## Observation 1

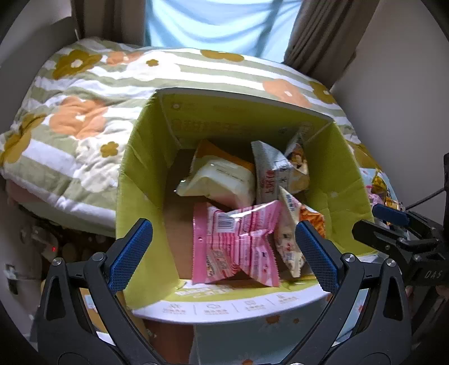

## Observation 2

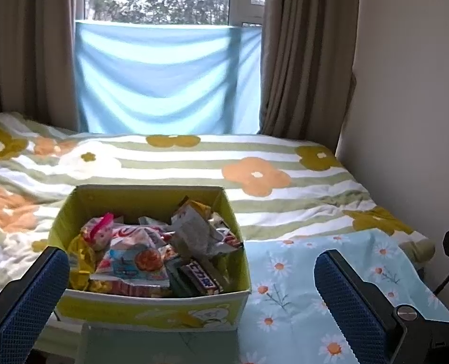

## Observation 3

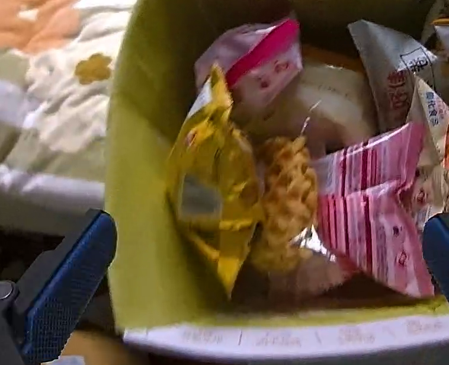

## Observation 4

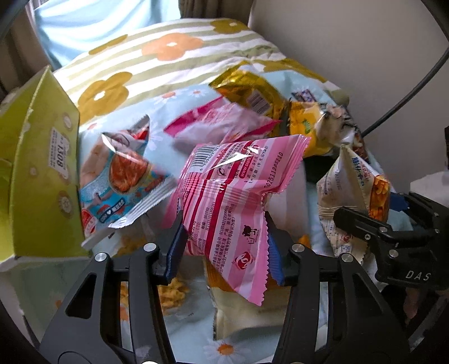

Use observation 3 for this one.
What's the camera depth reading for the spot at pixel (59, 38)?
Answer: Somewhere near 577mm.
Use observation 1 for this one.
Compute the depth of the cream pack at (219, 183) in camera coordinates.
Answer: Roughly 227mm.
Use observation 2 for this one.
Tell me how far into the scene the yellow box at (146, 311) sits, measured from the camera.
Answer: Its depth is about 364mm.
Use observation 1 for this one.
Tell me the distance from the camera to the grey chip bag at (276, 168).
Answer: Estimated at 232mm.
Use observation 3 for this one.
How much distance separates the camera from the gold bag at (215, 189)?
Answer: Roughly 184mm from the viewpoint.
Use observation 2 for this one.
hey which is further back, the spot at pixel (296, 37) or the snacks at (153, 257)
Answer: The spot at pixel (296, 37) is further away.
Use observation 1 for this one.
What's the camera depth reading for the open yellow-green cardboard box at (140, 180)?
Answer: Approximately 172mm.
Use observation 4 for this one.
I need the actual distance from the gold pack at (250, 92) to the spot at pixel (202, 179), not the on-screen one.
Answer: Around 157mm, point to point.
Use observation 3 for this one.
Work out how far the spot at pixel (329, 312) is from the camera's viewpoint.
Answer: It's 204mm away.
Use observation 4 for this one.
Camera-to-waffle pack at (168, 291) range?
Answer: Roughly 123mm from the viewpoint.
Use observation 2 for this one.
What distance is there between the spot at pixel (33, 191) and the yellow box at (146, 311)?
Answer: The distance is about 841mm.
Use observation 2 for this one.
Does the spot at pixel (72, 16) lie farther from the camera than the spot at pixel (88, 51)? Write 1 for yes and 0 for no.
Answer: 0
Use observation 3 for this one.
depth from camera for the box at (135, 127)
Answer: Roughly 198mm from the viewpoint.
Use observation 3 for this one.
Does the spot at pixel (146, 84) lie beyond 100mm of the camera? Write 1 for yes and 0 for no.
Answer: 1
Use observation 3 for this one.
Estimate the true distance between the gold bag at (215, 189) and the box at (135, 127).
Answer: Looks like 58mm.
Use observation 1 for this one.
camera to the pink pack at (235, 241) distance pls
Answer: Depth: 183mm.
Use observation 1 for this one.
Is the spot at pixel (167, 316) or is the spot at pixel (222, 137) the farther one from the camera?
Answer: I'd go with the spot at pixel (222, 137).
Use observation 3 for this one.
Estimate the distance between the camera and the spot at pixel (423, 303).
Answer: 191mm, roughly.
